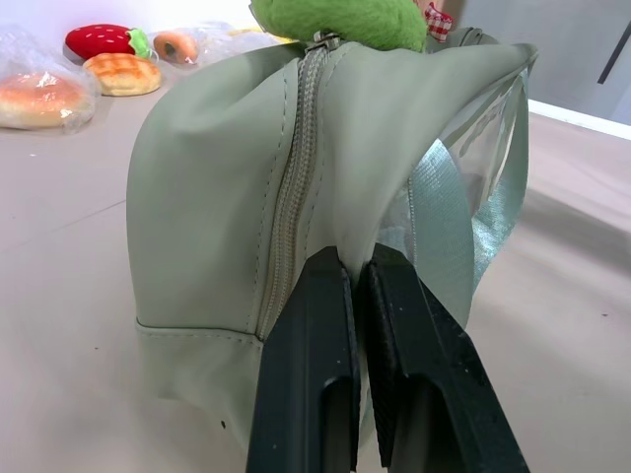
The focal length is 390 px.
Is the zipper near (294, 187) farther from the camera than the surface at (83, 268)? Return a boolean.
false
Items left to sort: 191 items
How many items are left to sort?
191 items
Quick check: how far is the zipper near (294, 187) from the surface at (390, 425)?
2.5 in
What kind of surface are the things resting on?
They are resting on a flat, light pinkish-beige surface.
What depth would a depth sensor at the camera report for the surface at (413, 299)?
2.8 in
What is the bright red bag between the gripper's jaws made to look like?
The bag isn't red; it's pale green.
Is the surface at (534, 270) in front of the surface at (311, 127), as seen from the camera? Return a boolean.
false
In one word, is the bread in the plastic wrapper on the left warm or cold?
Unknown
